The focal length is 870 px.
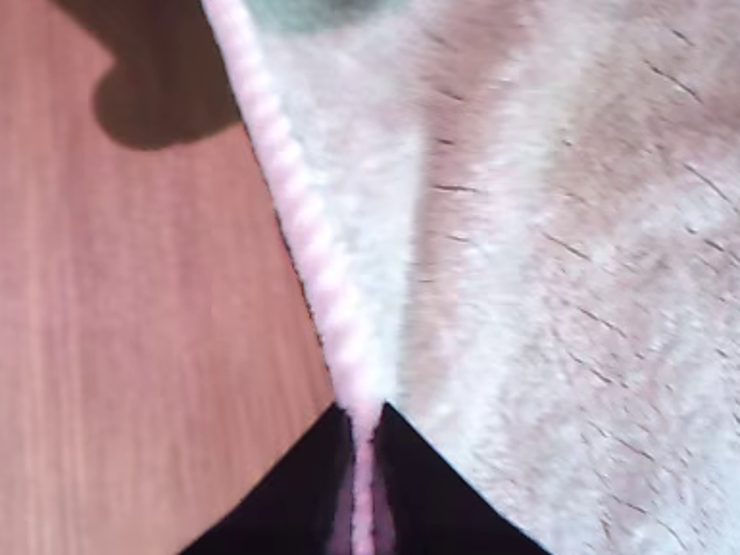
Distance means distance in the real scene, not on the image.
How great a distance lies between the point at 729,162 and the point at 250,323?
0.147 meters

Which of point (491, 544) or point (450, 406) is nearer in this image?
point (491, 544)

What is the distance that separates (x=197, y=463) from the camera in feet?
0.681

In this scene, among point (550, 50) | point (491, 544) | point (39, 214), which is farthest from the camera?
point (550, 50)

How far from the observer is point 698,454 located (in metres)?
0.233

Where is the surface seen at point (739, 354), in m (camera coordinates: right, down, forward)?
(0.101, 0.021, 0.242)

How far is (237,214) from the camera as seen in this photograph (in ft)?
0.730

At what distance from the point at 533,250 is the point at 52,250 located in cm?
12.2

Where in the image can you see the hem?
(287, 168)

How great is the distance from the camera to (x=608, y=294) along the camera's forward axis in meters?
0.233

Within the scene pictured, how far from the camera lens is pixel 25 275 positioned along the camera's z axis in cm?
20.9

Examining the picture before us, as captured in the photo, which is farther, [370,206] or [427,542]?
[370,206]

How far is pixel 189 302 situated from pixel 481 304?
2.91 inches

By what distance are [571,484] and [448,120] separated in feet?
0.326

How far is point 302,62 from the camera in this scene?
0.743 ft

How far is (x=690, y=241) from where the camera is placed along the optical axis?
0.247 metres

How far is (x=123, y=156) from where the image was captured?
22.0 centimetres

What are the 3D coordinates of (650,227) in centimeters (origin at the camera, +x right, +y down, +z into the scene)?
(7.8, -1.4, 24.3)
